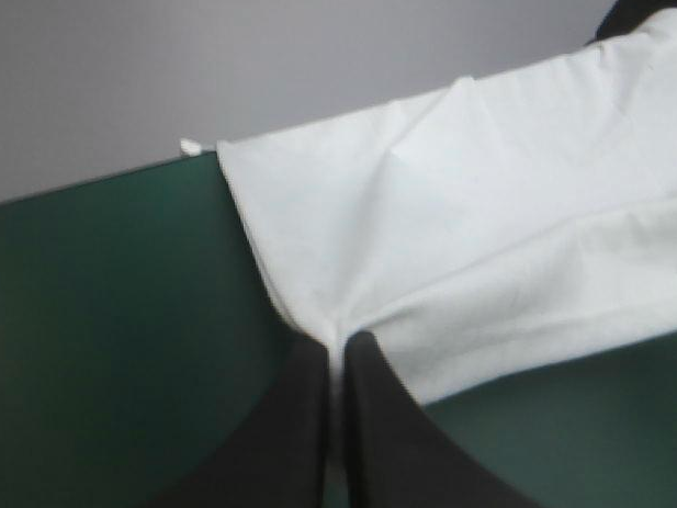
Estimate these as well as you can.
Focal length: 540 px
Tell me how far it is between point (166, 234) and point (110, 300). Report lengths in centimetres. About 6.1 centimetres
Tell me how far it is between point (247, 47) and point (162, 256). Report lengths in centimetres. About 22.0 centimetres
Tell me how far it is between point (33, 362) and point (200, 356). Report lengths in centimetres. About 10.8 centimetres
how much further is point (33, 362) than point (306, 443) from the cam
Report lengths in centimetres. About 29.0 centimetres
